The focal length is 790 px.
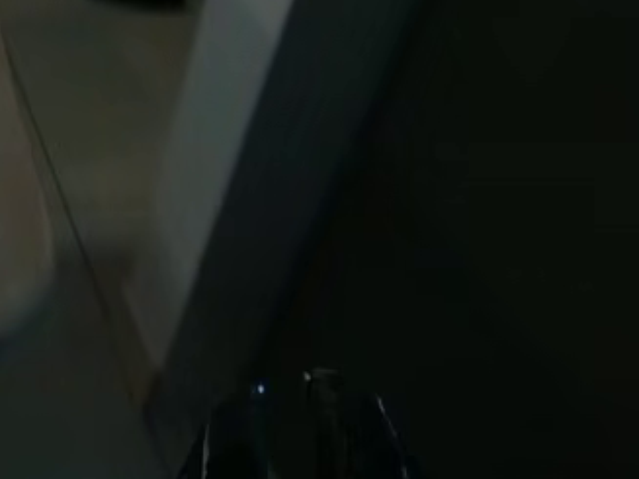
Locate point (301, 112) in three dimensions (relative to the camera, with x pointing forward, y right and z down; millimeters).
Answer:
(709, -18, -114)

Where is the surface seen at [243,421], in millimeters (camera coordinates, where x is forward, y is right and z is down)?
(97, -10, 22)

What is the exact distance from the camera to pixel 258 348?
93.9cm

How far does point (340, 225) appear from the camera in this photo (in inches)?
31.80

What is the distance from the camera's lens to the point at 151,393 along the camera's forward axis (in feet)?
3.059

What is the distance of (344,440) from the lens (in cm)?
8.9

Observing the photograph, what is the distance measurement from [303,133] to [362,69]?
0.079 metres

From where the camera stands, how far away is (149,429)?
95.2 centimetres

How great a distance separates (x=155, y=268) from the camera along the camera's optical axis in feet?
2.946

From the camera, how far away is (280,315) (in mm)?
906

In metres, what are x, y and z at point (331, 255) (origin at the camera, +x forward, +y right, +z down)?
(0.825, 0.009, 0.017)

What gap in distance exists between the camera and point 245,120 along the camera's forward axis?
69.8 cm

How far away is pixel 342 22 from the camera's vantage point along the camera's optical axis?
65.3cm
